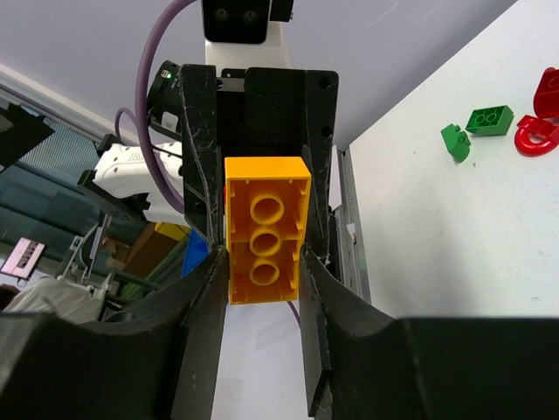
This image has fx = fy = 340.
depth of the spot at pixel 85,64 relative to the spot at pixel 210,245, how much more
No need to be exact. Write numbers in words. fifty-one centimetres
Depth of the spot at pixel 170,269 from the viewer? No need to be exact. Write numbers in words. four hundred twenty-seven centimetres
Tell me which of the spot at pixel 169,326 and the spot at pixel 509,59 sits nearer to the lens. the spot at pixel 169,326
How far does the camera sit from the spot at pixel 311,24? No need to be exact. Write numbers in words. sixty-two centimetres
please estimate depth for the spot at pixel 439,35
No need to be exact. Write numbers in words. sixty-two centimetres
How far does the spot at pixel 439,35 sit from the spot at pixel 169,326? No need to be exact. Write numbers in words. seventy-two centimetres
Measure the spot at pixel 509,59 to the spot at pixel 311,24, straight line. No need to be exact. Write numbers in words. thirty-three centimetres
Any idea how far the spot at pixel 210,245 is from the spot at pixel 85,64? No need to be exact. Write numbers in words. seventy centimetres
